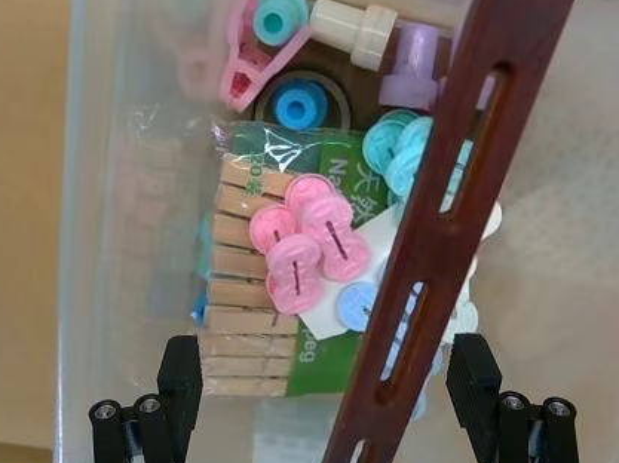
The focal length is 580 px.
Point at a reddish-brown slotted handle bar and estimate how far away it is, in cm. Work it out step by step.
Location: (453, 217)
Opposite edges: (414, 189), (487, 217)
Span in the image = √((487 − 414)² + (217 − 189)²) = 78 px
True span ≈ 1.8 cm
Distance from the camera = focal length × true span ÷ span in the image = 580 × 1.8 ÷ 78 = 13.4 cm
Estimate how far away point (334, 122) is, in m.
0.281
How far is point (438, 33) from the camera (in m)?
0.258
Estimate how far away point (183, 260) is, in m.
0.304
